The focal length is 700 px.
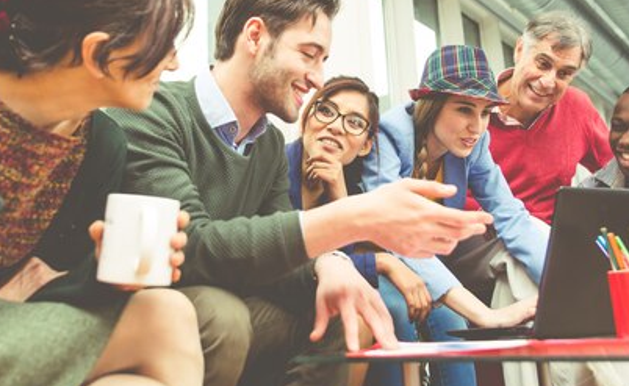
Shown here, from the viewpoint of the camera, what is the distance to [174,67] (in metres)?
1.04

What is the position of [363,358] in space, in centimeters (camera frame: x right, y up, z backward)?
(7, -24, -101)

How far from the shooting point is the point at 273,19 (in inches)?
65.6

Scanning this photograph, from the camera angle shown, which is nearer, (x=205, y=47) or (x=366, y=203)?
(x=366, y=203)

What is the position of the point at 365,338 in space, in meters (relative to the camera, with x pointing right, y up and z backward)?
(0.11, -0.31, -1.50)

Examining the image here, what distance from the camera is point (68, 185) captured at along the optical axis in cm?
108

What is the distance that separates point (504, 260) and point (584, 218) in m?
0.98

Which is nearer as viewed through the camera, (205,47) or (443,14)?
(205,47)

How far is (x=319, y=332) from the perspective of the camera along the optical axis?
1.29 m

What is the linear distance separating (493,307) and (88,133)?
1409 millimetres

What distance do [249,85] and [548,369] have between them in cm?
90

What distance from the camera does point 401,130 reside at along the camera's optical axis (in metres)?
2.16

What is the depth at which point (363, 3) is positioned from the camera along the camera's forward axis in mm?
3059

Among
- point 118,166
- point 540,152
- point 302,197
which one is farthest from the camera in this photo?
point 540,152

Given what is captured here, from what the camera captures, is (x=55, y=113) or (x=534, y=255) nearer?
(x=55, y=113)

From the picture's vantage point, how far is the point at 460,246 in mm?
2211

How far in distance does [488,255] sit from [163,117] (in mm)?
1214

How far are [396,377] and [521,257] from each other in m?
0.70

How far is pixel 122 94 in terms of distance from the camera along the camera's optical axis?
99 cm

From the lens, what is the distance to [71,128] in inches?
41.1

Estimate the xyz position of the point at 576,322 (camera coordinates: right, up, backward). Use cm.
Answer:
(44, -22, -118)

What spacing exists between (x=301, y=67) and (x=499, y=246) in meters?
0.92

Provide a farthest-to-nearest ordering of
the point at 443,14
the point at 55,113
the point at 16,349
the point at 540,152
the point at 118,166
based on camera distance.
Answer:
the point at 443,14, the point at 540,152, the point at 118,166, the point at 55,113, the point at 16,349
